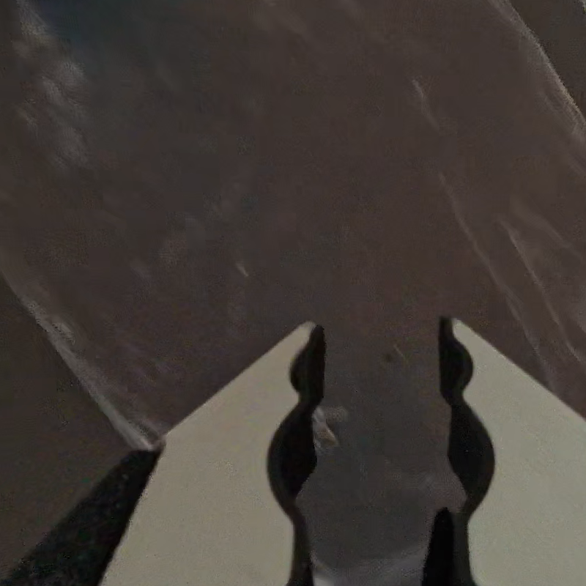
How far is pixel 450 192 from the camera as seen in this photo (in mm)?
187

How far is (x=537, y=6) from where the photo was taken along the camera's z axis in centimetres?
19.3

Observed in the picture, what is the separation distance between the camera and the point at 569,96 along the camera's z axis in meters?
0.19

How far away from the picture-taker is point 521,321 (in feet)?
0.58

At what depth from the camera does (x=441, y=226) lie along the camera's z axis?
18.6cm

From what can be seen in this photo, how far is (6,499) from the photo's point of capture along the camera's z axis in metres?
0.19

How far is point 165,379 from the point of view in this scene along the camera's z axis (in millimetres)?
187

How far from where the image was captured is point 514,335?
0.18 metres

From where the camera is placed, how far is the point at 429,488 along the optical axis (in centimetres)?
17.4
